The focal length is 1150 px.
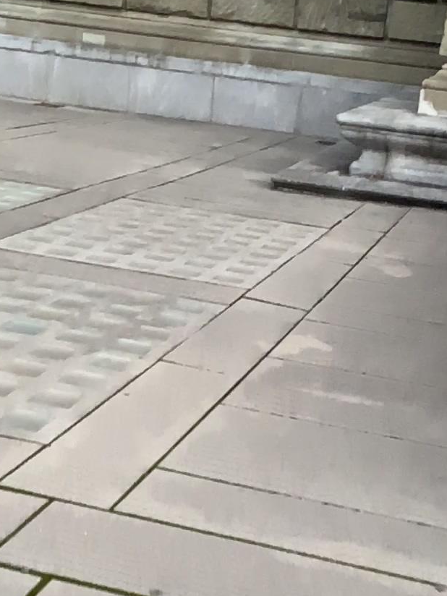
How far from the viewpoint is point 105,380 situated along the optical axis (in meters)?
4.76

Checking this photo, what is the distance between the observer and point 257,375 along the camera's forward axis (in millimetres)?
4959

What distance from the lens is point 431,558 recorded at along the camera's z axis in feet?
11.4

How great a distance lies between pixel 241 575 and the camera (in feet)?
10.8

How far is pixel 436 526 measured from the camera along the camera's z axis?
3706 millimetres

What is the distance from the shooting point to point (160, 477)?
3881mm

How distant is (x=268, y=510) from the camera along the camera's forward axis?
3.71m
